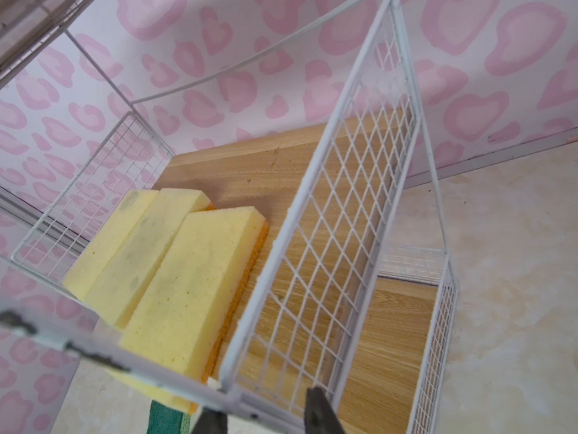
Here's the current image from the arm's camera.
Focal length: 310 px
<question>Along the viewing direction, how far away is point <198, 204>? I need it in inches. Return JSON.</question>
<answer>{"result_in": 9.4}</answer>
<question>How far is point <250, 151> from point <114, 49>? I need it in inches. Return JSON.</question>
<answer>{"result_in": 11.3}</answer>
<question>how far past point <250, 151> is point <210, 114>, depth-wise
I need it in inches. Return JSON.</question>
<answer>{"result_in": 7.4}</answer>
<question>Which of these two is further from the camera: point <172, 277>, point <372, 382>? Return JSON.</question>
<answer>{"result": "point <372, 382>"}</answer>
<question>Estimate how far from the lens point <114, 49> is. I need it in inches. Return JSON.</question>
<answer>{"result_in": 16.2}</answer>
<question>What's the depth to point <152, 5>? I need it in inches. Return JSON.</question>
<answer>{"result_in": 14.5}</answer>
